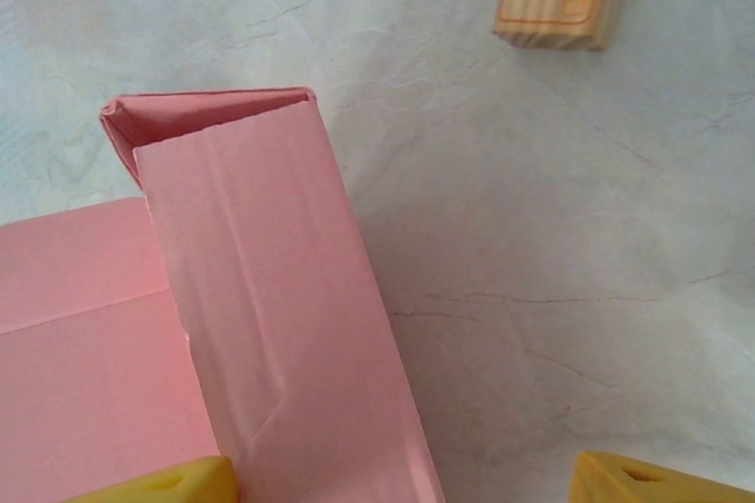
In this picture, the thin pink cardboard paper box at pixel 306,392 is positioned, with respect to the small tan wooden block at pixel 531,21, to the left.
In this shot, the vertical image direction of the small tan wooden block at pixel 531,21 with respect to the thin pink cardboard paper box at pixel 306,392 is up.
